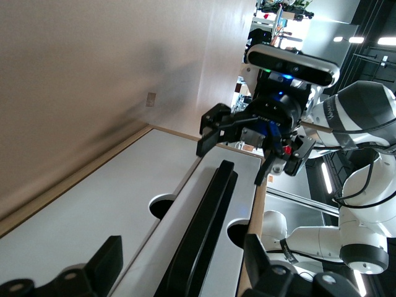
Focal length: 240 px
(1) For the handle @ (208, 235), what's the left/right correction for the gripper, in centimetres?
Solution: Right 1.8 centimetres.
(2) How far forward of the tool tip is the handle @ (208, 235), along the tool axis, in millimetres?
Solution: Approx. 45 millimetres.
